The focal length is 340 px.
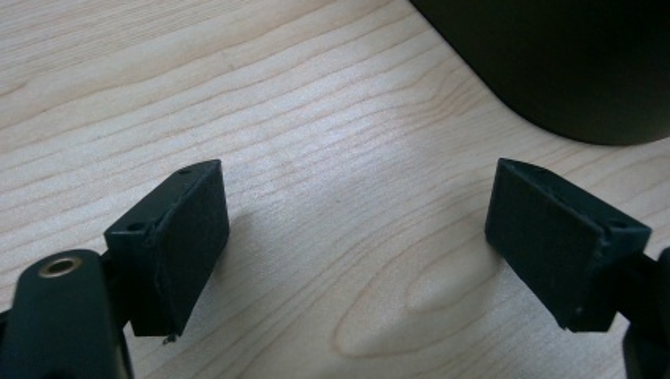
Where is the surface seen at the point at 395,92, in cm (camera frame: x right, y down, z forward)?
(2.2, -3.5, 12.2)

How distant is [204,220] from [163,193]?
1.1 cm

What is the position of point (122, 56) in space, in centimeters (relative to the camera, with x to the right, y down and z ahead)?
(-8.1, -5.1, 13.0)

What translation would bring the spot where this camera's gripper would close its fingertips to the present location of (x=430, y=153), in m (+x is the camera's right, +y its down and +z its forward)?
(0.021, -0.014, 0.000)

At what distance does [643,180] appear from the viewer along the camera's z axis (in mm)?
108

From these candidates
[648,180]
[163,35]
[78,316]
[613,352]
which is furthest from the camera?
[163,35]

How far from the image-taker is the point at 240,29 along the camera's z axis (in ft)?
0.45

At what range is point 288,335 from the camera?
0.09 meters

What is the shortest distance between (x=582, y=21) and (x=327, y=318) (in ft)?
0.33

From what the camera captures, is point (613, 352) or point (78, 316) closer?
point (78, 316)

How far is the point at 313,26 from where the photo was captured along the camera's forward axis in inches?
5.36

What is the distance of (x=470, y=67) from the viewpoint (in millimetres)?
127

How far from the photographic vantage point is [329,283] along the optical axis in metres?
0.10

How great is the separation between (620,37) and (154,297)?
118 mm

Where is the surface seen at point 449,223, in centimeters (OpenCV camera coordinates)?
(3.4, 1.0, 10.2)

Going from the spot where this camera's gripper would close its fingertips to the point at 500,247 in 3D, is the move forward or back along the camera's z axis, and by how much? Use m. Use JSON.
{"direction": "back", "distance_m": 0.020}

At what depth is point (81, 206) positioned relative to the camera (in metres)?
0.10

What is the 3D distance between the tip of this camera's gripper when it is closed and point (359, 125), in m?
0.02

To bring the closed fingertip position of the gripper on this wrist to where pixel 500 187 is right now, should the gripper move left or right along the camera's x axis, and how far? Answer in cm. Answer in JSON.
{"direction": "right", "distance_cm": 3.2}

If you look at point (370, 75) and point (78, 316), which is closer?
point (78, 316)

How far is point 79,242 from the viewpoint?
99 millimetres

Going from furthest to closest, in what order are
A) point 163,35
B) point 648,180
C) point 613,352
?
point 163,35 → point 648,180 → point 613,352

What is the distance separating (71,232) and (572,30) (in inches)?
5.93

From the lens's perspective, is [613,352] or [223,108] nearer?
[613,352]

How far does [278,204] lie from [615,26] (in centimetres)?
9.8

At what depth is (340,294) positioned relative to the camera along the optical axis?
9.4 cm

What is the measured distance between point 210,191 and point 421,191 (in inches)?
2.42
